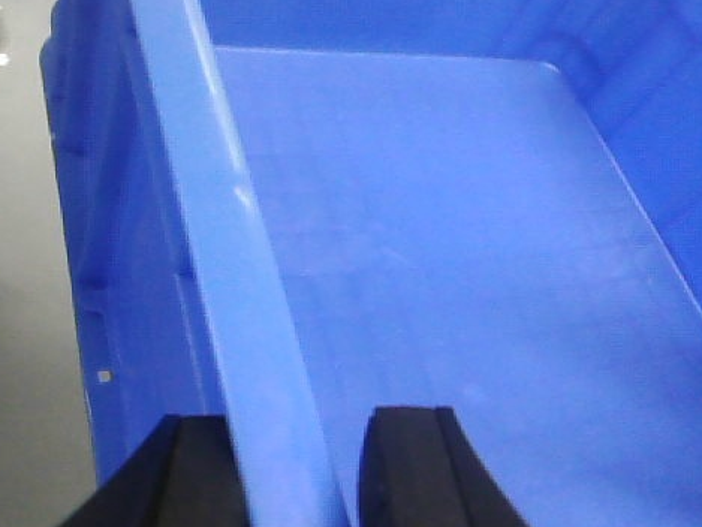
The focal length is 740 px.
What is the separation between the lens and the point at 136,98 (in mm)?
144

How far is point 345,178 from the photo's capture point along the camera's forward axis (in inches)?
13.76

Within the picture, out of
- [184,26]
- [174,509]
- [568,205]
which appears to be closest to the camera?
[174,509]

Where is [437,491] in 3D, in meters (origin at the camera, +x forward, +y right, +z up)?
(0.090, 0.010, -0.027)

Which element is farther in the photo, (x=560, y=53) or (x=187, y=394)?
(x=560, y=53)

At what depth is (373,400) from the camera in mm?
329

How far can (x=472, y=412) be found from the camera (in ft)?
1.150

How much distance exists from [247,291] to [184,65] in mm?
47

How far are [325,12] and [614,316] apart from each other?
21.4 cm

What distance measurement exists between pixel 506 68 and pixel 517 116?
38 mm

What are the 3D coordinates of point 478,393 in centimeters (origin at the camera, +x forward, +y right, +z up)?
(32.0, 5.3, -5.5)

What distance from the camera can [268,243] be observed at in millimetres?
116

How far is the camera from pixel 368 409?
1.117 feet

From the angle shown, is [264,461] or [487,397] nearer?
[264,461]

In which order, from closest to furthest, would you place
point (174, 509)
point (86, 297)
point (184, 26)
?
point (174, 509) → point (184, 26) → point (86, 297)

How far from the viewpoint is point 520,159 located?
1.311 feet

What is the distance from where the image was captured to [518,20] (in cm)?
43.6

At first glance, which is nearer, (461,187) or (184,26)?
(184,26)

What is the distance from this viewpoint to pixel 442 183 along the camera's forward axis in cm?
36.7

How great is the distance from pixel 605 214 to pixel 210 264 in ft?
1.190

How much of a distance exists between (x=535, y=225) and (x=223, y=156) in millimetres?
305

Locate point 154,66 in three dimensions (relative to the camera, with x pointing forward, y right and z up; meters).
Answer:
(0.125, -0.034, 0.034)

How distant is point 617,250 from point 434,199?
12.6cm
